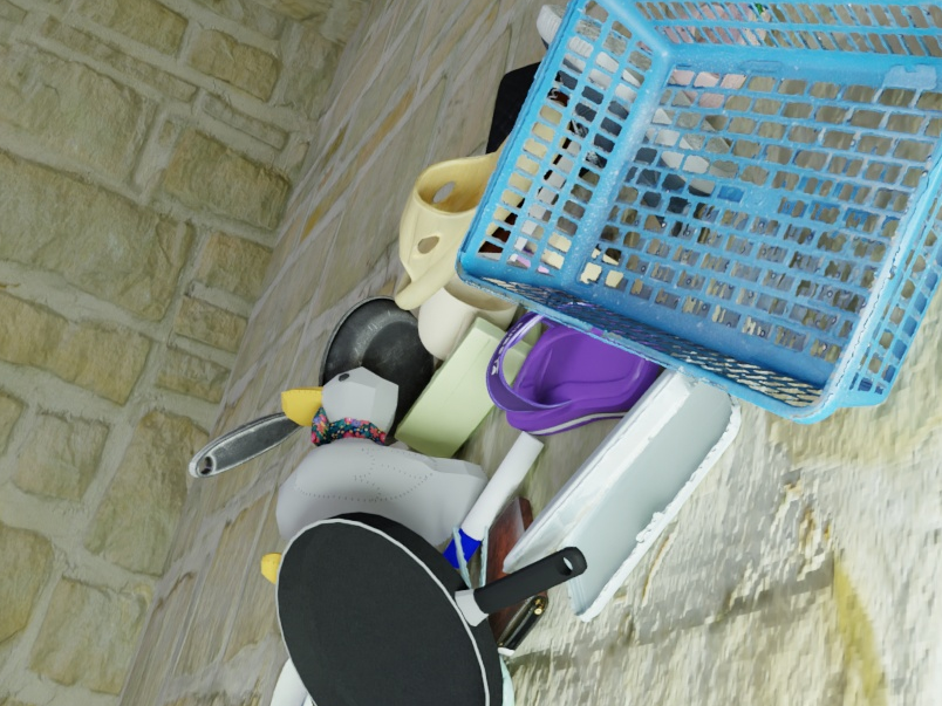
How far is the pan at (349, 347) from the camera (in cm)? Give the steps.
Edge pixels: (196, 477), (389, 298)
Actual size ≈ 29.2 cm
Size in the image = sqrt((389 - 196)^2 + (477 - 298)^2) = 263 px
Focal length ≈ 1080 px
Depth = focal length * actual size / size in the image = 1080 * 29.2 / 263 = 119.9 cm
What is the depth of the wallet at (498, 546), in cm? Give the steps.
Edge pixels: (507, 504), (522, 642)
Actual size ≈ 11.7 cm
Size in the image = sqrt((522 - 507)^2 + (642 - 504)^2) = 139 px
Depth = focal length * actual size / size in the image = 1080 * 11.7 / 139 = 90.9 cm
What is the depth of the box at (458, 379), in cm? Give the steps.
Edge pixels: (530, 325), (438, 457)
Actual size ≈ 16.5 cm
Size in the image = sqrt((530 - 438)^2 + (457 - 325)^2) = 161 px
Depth = focal length * actual size / size in the image = 1080 * 16.5 / 161 = 110.7 cm
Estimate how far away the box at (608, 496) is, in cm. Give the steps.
Edge pixels: (734, 399), (572, 609)
Actual size ≈ 19.0 cm
Size in the image = sqrt((734 - 572)^2 + (609 - 399)^2) = 265 px
Depth = focal length * actual size / size in the image = 1080 * 19.0 / 265 = 77.4 cm
